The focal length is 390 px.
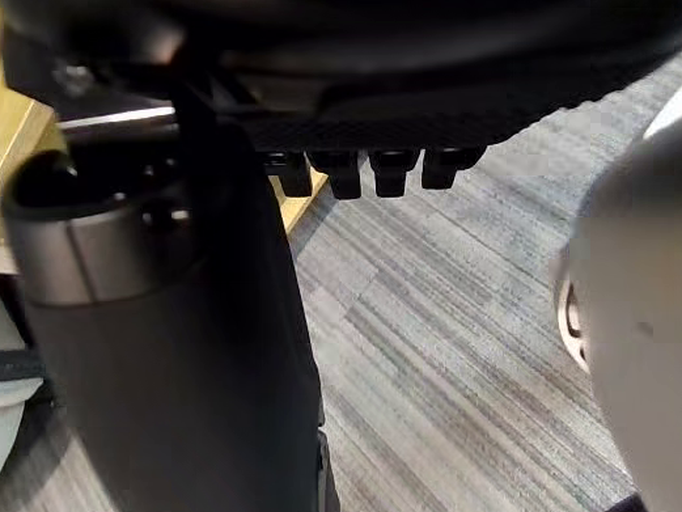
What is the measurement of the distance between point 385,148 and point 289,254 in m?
0.026

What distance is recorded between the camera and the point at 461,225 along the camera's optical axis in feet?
1.945

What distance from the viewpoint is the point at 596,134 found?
0.527 metres

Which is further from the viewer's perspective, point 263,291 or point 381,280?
point 381,280

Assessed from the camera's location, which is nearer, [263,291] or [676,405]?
[263,291]

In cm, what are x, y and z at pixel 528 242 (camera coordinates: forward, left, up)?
(54.9, -26.1, 1.8)

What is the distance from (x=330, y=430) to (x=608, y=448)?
1.244ft

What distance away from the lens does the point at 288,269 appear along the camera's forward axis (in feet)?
0.222

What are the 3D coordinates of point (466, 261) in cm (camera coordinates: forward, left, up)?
(58.4, -18.6, -0.8)

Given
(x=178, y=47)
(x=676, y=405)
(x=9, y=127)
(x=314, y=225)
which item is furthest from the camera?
(x=314, y=225)

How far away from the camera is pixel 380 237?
2.133 feet

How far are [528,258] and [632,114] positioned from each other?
23.0 cm

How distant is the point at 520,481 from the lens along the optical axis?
1.697ft

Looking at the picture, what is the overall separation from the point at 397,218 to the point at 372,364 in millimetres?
237

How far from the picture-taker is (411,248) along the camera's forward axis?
623 millimetres

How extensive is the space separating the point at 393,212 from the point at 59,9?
61.6 cm

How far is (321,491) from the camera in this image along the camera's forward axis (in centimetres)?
8.0

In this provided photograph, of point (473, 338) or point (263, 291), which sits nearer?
point (263, 291)

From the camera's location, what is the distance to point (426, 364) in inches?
23.21

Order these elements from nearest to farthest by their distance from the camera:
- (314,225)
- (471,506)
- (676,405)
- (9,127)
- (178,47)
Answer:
(178,47) → (676,405) → (9,127) → (471,506) → (314,225)

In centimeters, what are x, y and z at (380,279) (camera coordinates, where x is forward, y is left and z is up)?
(64.0, -6.3, -3.9)

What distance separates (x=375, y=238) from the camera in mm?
653

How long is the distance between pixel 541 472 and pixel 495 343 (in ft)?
0.537
